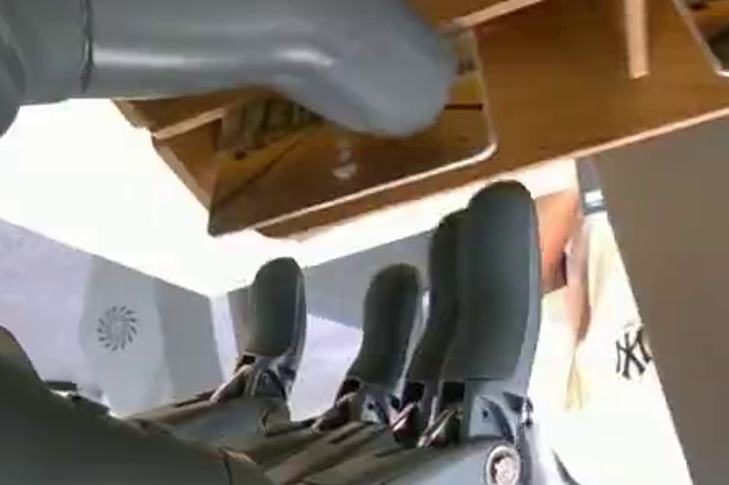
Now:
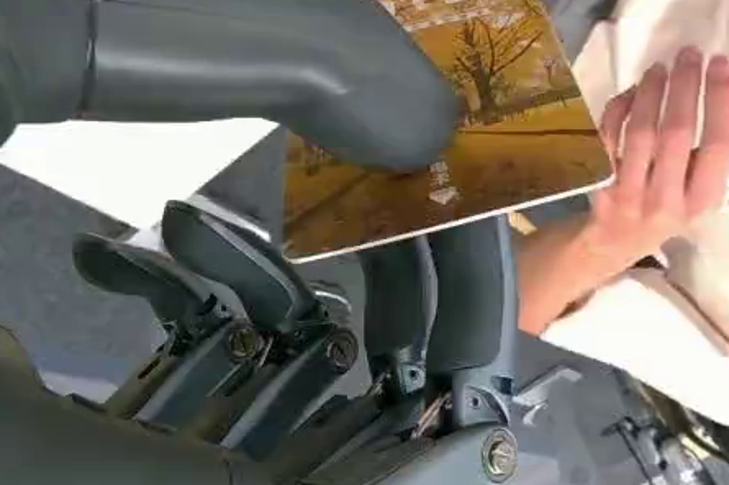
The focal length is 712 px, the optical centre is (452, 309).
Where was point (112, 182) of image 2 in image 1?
[205, 269]
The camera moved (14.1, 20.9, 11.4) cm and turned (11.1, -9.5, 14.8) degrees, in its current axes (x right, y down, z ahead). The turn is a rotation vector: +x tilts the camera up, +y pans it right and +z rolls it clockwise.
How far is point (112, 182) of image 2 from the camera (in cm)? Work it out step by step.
Same point in image 1: (205, 269)
Lens distortion: small
Without the rotation = (205, 269) rotated by (-11.1, 9.5, -14.8) degrees = (343, 453)
Parallax in y = 453 - 182 = 271 px
Pixels from centre = 453 - 309 = 144 px
Depth = (focal length * move down - pixels from centre * move ahead) / parallax = (712 * 20.9 - 144 * 11.4) / 271 = (14880.8 - 1641.6) / 271 = 13239.2 / 271 = 48.9 cm
